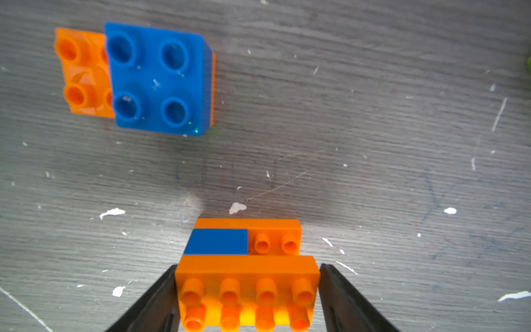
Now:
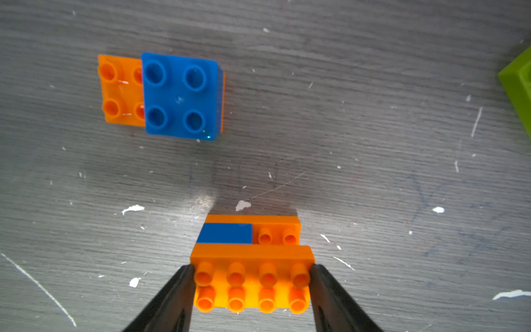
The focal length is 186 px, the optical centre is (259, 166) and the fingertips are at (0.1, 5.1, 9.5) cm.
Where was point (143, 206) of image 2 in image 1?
[123, 210]
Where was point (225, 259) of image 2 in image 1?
[216, 274]
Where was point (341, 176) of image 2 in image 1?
[347, 175]
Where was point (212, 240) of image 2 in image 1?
[202, 251]
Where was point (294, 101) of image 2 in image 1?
[296, 89]
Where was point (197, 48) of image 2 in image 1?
[181, 22]
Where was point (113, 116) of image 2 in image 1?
[78, 105]
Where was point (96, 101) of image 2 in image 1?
[59, 87]
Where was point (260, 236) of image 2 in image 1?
[256, 243]
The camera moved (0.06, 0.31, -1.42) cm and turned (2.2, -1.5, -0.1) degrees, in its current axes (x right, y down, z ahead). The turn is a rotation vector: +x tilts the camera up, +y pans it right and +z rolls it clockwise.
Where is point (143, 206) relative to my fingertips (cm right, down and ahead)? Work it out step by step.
Same point in image 1: (123, 210)
Lens distortion: small
With the camera's turn undone = (123, 210) rotated by (-2.2, 1.5, 0.1) degrees = (129, 216)
Shift in x = 129 - 143 = -14 px
Pixels from centre = 129 - 259 = -130 px
Depth = (focal length · move right - pixels from centre · move ahead) / shift = (186 · 0.06 - (-130) · (-1.42)) / (-14) = (11.16 - 184.6) / (-14) = -173.44 / (-14) = 12.4 cm
Right of the camera ≈ -7.7 cm
Down from the camera ≈ 2.5 cm
Offset = (right, down, depth) - fingertips = (-7.7, 2.5, 12.4) - (0.1, 5.1, 9.5) = (-7.8, -2.6, 2.9) cm
Between the fingers? no
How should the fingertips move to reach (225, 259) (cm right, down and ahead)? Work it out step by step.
Same point in image 1: (216, 274)
Lens distortion: small
With the camera's turn undone = (216, 274) rotated by (-2.2, 1.5, 0.1) degrees = (220, 283)
Shift in y = 283 - 259 = 24 px
Pixels from centre = 283 - 166 = 117 px
Depth = (focal length · move down - pixels from centre · move ahead) / shift = (186 · 0.31 - 117 · (-1.42)) / 24 = (57.66 - (-166.14)) / 24 = 223.8 / 24 = 9.3 cm
Right of the camera ≈ -1.7 cm
Down from the camera ≈ 4.3 cm
Offset = (right, down, depth) - fingertips = (-1.7, 4.3, 9.3) - (0.1, 5.1, 9.5) = (-1.8, -0.8, -0.2) cm
Between the fingers? yes
